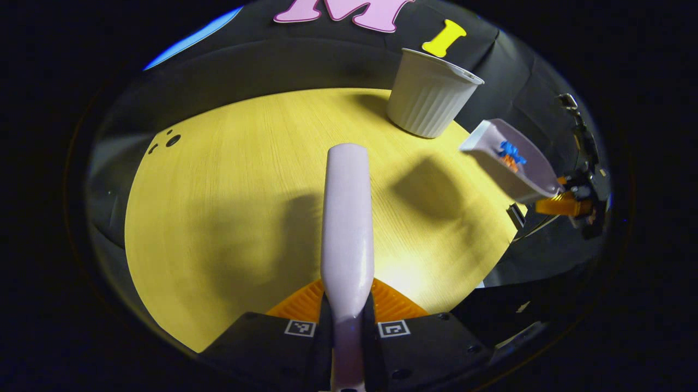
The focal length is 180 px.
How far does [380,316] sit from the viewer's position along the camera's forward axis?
0.080 metres

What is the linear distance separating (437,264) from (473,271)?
0.284 ft

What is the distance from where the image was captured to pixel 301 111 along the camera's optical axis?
1.205ft

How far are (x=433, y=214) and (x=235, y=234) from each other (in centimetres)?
31.3

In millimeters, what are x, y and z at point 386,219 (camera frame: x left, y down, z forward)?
(-58, 34, 257)

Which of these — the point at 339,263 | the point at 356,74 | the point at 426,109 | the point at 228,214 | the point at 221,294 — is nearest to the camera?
the point at 339,263

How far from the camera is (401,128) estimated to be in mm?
386

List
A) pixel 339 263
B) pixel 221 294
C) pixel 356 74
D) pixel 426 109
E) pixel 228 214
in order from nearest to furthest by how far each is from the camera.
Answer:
1. pixel 339 263
2. pixel 221 294
3. pixel 228 214
4. pixel 426 109
5. pixel 356 74

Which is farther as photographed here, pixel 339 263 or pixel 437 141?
pixel 437 141

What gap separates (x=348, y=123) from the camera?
0.364m

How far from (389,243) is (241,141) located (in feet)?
1.140

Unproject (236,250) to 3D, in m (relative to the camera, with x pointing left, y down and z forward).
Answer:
(0.153, 0.079, 0.194)

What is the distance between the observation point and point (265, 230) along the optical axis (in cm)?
21.6

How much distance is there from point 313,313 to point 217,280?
0.607ft

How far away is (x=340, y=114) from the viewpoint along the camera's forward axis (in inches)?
14.99

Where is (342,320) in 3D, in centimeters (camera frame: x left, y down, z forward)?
(0.4, 9.0, 8.8)

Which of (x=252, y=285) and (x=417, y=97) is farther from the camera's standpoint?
(x=417, y=97)

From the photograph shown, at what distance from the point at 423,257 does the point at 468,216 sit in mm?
140

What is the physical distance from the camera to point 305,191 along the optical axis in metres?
0.256

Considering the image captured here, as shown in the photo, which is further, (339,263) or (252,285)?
(252,285)

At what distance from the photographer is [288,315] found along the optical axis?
78mm

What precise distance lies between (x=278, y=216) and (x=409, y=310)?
8.09 inches

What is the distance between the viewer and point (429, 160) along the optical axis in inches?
13.31
